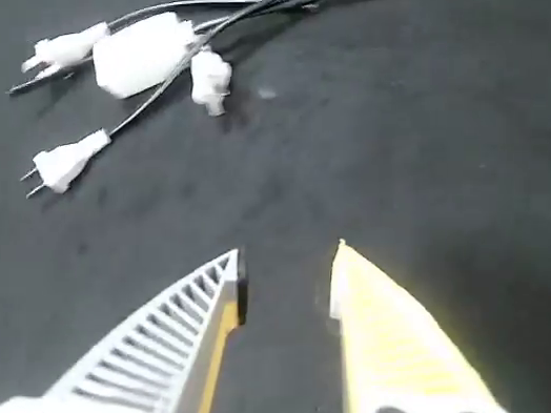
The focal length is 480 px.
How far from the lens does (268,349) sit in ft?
0.682

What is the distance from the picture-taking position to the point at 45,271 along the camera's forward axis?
0.255 meters

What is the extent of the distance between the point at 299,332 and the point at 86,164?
15.3cm

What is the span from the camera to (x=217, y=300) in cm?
10.7

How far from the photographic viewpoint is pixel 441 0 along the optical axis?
0.756 feet

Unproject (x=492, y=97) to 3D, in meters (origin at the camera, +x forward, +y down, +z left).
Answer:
(0.210, -0.048, -0.095)

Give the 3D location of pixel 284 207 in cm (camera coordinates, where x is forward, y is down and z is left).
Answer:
(22.4, 0.0, -0.4)

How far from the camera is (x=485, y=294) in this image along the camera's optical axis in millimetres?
190

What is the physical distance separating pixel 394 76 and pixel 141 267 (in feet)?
0.507

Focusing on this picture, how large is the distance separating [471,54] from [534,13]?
32 mm

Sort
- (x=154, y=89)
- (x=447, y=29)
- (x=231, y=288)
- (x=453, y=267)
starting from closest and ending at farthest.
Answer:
(x=231, y=288), (x=453, y=267), (x=447, y=29), (x=154, y=89)

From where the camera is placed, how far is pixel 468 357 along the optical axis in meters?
0.186

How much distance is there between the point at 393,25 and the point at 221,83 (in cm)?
9.0

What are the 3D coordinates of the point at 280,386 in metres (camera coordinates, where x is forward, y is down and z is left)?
(0.203, 0.075, -0.002)

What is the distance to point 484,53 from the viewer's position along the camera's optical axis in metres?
0.217

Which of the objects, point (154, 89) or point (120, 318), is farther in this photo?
point (154, 89)

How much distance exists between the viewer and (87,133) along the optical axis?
0.274 m

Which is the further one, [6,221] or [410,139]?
[6,221]

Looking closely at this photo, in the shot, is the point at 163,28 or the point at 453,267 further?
the point at 163,28

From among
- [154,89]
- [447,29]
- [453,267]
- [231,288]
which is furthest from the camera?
[154,89]

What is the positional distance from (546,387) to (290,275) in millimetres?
104

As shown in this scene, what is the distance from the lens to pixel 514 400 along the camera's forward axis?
17.8cm

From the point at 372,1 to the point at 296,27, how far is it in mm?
41
